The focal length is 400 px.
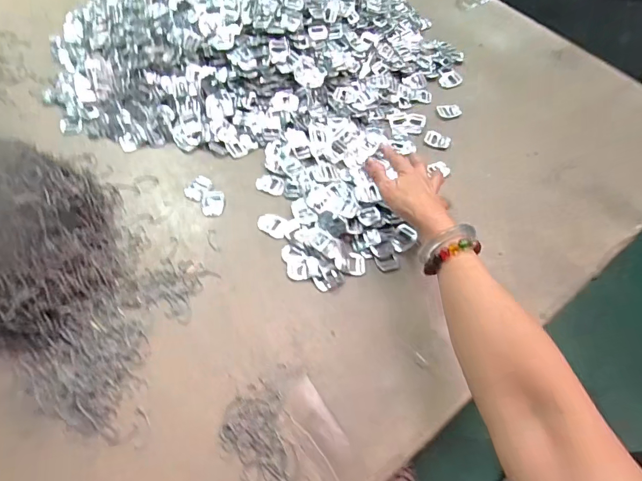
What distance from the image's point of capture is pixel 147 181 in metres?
0.59

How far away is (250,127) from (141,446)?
1.452ft

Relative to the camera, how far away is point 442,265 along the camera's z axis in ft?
1.27

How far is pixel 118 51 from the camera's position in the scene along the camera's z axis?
2.177ft

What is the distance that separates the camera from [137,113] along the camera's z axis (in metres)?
0.64

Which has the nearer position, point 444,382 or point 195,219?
point 444,382

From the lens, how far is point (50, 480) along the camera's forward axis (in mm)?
393

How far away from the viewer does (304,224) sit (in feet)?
1.77

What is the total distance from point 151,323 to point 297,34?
487 mm

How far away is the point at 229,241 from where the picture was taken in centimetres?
53.4

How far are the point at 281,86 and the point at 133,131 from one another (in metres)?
0.24

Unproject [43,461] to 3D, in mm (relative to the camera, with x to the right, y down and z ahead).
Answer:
(-268, 215, 401)

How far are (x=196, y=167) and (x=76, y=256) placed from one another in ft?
0.66

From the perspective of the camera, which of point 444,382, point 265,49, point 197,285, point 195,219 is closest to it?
point 444,382

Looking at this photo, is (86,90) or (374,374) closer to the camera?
(374,374)

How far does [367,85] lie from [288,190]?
244 mm

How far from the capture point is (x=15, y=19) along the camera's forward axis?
30.37 inches

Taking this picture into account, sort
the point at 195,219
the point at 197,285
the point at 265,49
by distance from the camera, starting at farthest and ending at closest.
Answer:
the point at 265,49, the point at 195,219, the point at 197,285

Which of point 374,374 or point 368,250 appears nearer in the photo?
point 374,374

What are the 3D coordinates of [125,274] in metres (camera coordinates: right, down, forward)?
(-0.238, 0.041, 0.502)

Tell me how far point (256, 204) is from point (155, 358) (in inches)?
9.16

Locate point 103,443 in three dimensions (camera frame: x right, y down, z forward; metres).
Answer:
(-0.215, 0.202, 0.409)

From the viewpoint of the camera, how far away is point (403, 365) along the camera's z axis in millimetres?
450
